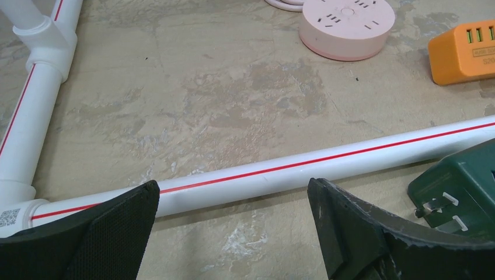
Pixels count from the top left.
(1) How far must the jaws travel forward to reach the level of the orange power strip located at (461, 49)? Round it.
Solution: 0.13m.
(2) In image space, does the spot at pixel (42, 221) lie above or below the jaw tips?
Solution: Below.
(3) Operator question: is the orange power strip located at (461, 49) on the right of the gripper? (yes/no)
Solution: Yes.
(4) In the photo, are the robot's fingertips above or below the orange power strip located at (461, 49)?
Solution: Below.
